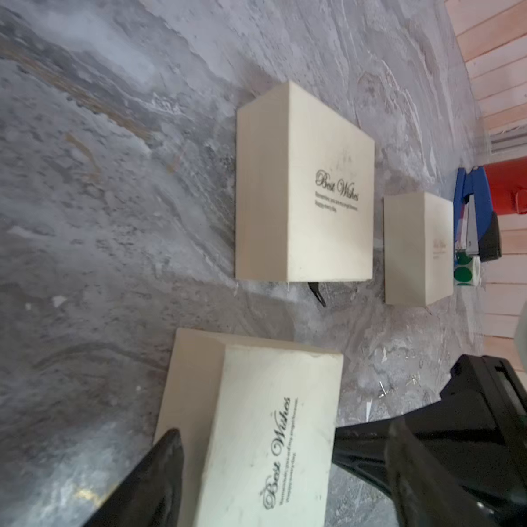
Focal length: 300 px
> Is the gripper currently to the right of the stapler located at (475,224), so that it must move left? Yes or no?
no
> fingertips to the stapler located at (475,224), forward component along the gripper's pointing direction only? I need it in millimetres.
332
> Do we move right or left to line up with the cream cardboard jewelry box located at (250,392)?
left
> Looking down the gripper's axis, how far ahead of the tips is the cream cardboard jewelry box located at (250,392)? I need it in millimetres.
13
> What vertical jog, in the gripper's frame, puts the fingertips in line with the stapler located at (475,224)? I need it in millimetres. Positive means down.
45
